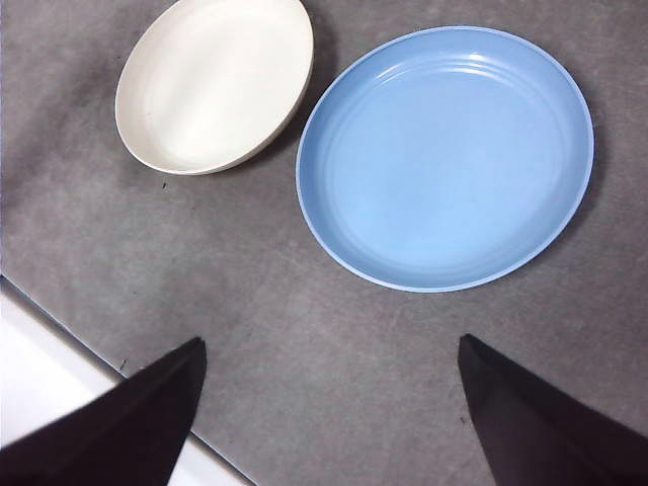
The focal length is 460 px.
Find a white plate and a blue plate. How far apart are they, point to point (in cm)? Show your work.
White plate: at (214, 82), depth ≈ 42.3 cm
Blue plate: at (446, 156), depth ≈ 33.4 cm
Difference in the image plane ≈ 21.0 cm
Depth difference = 42.3 − 33.4 = 8.9 cm
Total distance = √(difference in the image plane² + depth difference²) = √(21.0² + 8.9²) = 22.8 cm
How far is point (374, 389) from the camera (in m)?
0.31
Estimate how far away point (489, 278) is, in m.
0.28
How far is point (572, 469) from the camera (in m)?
0.07
